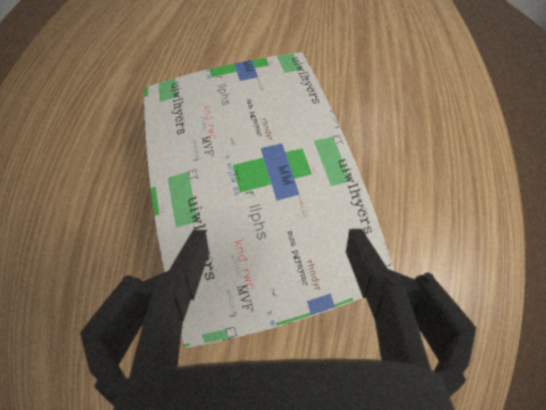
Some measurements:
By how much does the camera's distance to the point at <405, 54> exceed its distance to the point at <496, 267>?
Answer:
I'd say 81 millimetres.
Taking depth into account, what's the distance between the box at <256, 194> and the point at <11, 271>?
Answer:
Straight line: 305 millimetres.
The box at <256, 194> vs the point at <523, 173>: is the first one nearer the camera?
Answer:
Yes
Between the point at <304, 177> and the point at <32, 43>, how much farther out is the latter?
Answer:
Estimated 114 millimetres.
